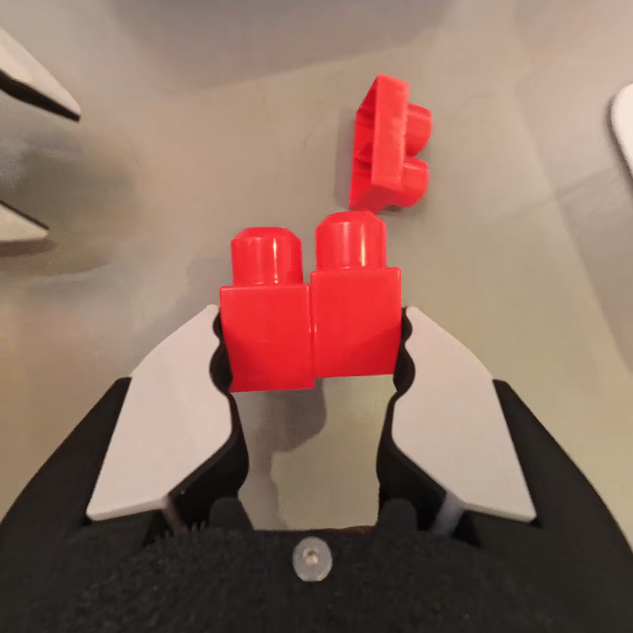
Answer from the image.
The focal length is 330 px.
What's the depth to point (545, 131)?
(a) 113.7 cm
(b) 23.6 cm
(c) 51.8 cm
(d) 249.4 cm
b
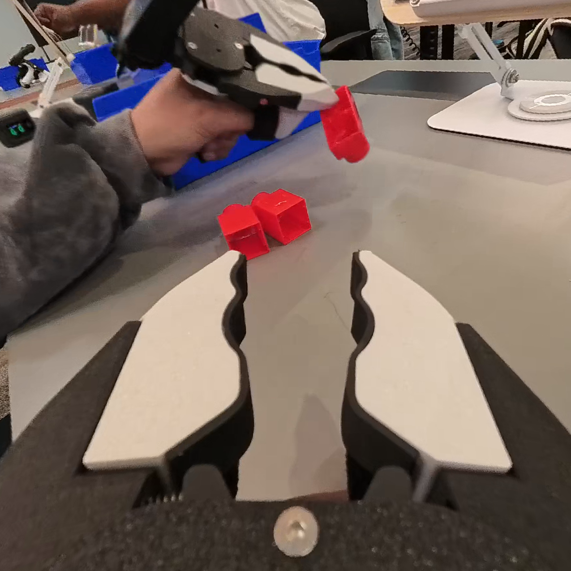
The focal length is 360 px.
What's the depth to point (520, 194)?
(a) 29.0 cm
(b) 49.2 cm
a
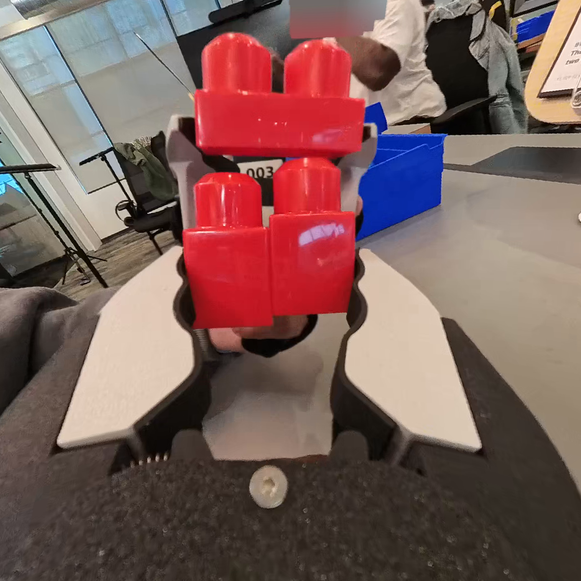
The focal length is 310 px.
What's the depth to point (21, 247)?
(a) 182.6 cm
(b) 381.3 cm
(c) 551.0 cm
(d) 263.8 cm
b
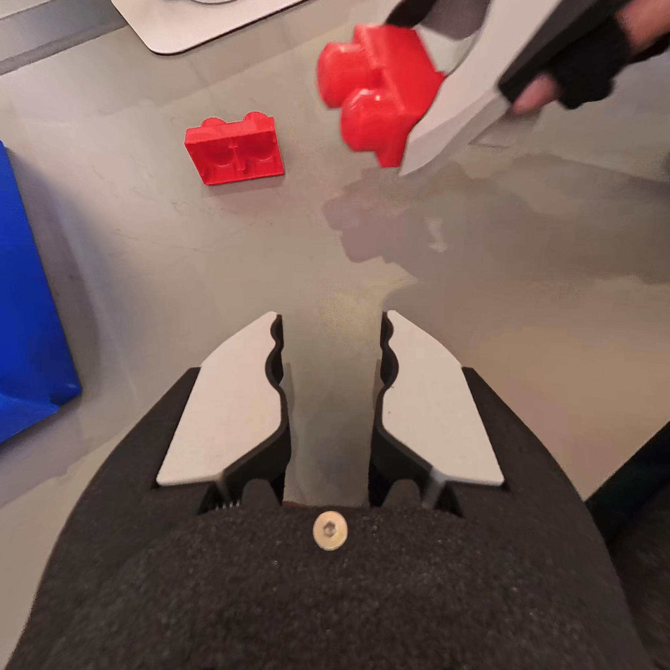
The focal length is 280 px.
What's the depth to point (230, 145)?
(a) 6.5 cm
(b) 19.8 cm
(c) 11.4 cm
b
